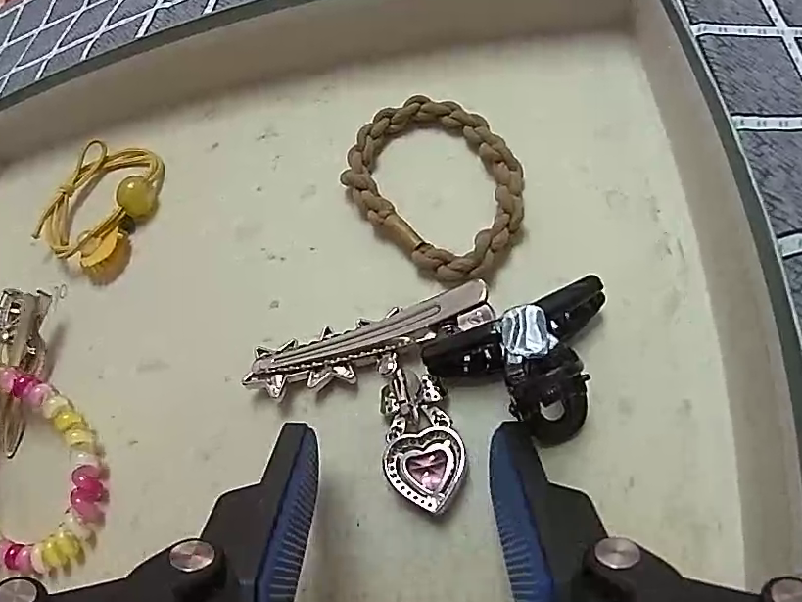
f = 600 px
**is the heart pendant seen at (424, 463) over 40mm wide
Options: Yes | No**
No

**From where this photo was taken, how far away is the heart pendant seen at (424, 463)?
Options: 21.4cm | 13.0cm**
13.0cm

